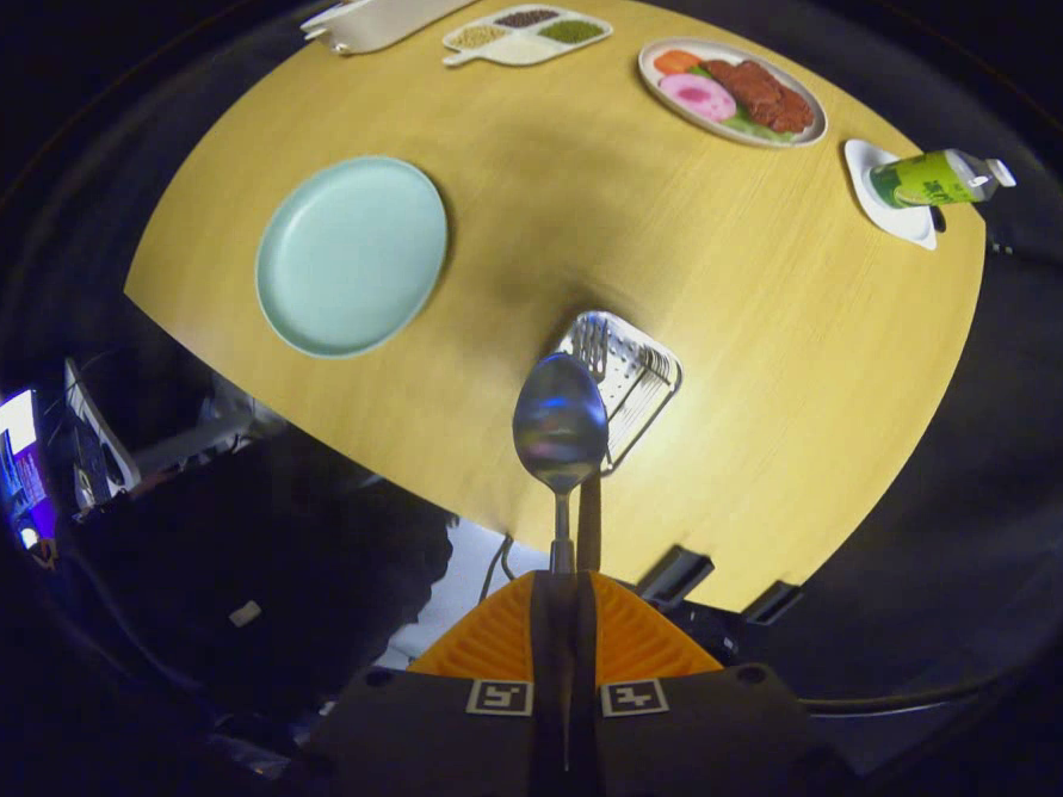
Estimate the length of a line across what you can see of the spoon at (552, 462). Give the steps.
Real span ≈ 3.1 cm
Opposite edges: (523, 462), (599, 462)
Span in pixels = 599 − 523 = 76 px
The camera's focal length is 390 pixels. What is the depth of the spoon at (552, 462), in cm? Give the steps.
Distance = focal length × real span ÷ span in pixels = 390 × 3.1 ÷ 76 = 15.9 cm
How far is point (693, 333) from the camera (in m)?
0.299
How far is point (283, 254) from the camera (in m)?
0.265
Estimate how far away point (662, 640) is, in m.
0.090
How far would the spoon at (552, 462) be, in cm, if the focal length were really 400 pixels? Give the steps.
Distance = focal length × real span ÷ span in pixels = 400 × 3.1 ÷ 76 = 16.3 cm
